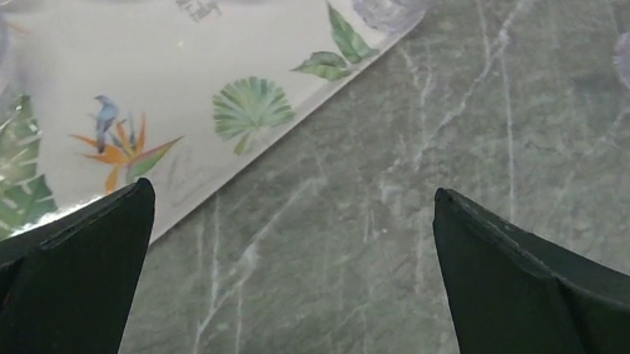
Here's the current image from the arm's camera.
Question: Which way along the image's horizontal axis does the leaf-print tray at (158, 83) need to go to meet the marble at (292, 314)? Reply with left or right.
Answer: right

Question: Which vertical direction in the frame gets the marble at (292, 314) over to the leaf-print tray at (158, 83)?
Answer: up

